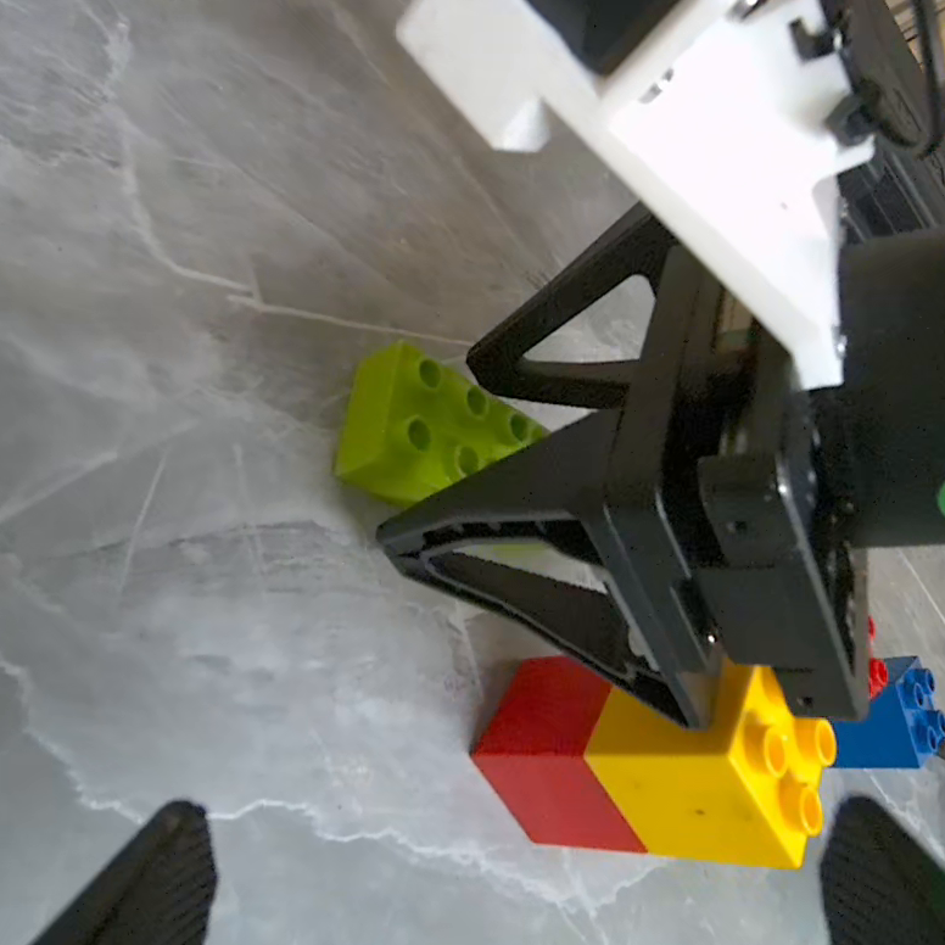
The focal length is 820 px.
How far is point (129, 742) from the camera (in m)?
0.155
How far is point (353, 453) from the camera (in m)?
0.202
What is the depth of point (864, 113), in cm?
13.0
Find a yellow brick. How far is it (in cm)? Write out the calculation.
Location: (713, 793)
Opposite edges: (587, 747), (821, 774)
Size in the image = √((821 − 587)² + (774 − 747)²) = 236 px
True size ≈ 5.1 cm
Depth = focal length × true size ÷ size in the image = 820 × 5.1 ÷ 236 = 17.7 cm
